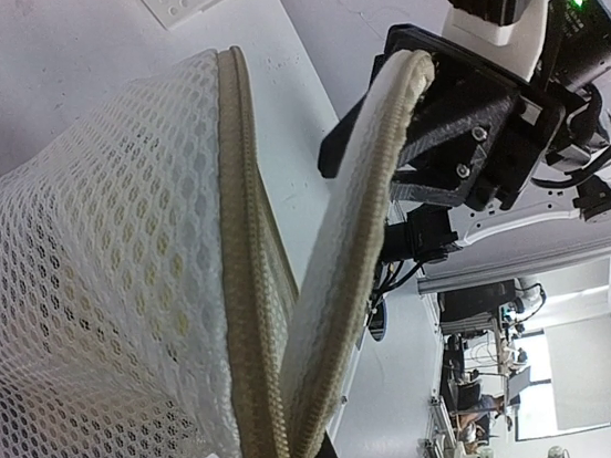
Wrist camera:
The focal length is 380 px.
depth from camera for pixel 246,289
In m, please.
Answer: Approx. 0.070m
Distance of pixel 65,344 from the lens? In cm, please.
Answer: Approx. 10.2cm
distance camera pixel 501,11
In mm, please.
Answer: Approx. 127mm
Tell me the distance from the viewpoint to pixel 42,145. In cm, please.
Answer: Approx. 19.7cm
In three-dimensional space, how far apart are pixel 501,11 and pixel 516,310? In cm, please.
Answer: Approx. 230.1cm
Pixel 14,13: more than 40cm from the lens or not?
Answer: No
